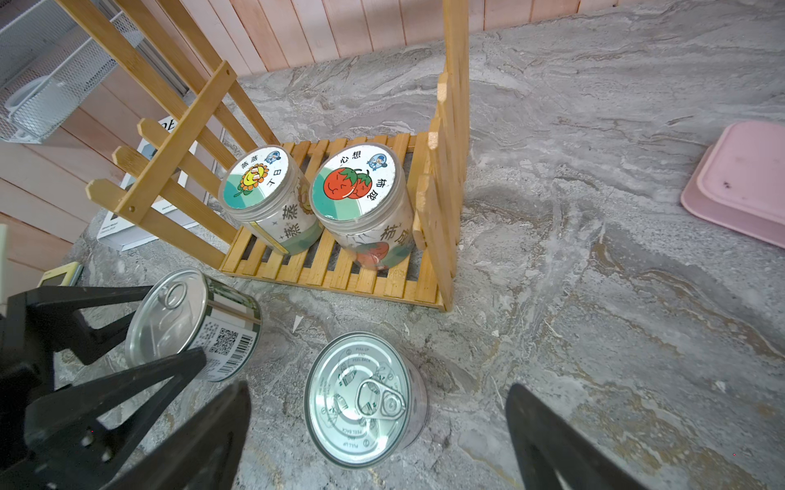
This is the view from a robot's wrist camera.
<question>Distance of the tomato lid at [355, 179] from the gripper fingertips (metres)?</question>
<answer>0.171 metres</answer>
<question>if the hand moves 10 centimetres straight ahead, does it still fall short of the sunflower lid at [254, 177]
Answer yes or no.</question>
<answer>Yes</answer>
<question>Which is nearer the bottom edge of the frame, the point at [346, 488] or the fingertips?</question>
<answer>The point at [346, 488]</answer>
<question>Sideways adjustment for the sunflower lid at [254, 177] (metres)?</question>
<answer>Left 0.124 metres</answer>
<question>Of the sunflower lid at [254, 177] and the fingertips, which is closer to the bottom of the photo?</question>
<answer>The fingertips</answer>
